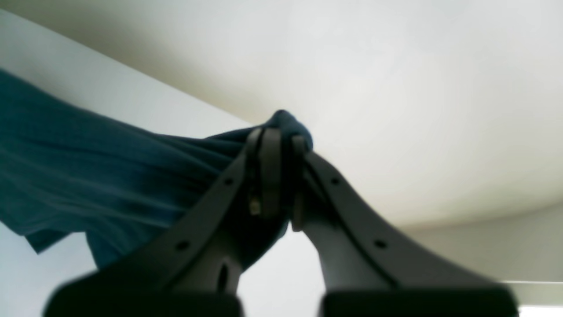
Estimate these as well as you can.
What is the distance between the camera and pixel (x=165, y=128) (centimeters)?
50.6 cm.
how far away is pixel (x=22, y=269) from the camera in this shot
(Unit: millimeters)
323 mm.
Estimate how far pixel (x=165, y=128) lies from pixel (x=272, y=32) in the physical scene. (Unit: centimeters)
30.0 cm.
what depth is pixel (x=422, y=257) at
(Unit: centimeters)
5.4 cm.
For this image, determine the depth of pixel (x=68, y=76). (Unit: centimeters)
44.3 cm.
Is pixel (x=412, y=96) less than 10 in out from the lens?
No.
